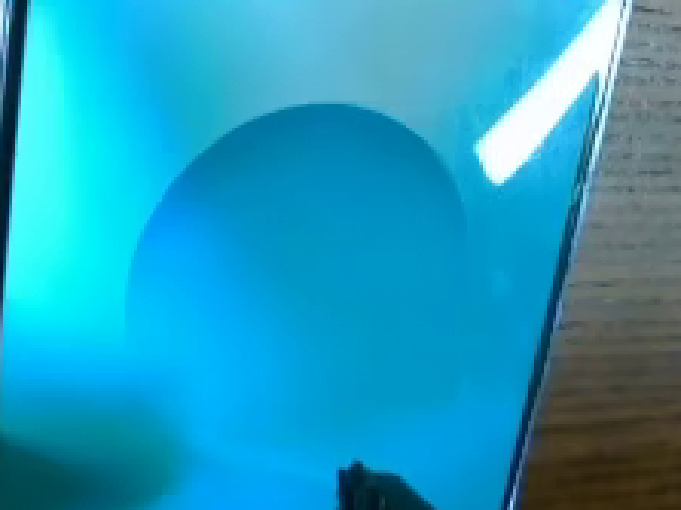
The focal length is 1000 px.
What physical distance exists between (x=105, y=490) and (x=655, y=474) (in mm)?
90

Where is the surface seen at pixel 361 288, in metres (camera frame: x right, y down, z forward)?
(0.002, 0.004, 0.111)

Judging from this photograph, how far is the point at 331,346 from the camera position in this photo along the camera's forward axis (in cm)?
11.2

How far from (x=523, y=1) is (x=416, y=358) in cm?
4.2

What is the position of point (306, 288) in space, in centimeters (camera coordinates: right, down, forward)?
(-0.4, 0.3, 10.8)

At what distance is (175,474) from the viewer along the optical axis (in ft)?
0.358

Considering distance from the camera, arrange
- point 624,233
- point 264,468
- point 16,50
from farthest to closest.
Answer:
point 624,233 → point 264,468 → point 16,50

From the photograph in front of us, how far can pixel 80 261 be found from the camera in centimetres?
9.5

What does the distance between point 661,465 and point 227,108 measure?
9.7 cm

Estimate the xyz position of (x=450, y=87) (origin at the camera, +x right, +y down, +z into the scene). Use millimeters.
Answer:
(11, -18, 108)

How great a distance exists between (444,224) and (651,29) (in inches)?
1.71

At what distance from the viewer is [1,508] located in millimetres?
101

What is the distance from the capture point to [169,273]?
10.0 centimetres

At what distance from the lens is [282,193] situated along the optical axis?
0.103 meters

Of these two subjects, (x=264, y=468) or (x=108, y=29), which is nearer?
(x=108, y=29)

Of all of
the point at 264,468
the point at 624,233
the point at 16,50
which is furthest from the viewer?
the point at 624,233

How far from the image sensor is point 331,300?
11.0 cm

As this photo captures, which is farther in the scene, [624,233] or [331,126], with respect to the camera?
[624,233]

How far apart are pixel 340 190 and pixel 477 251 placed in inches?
0.78

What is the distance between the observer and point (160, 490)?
109mm

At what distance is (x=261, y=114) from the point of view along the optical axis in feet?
0.323
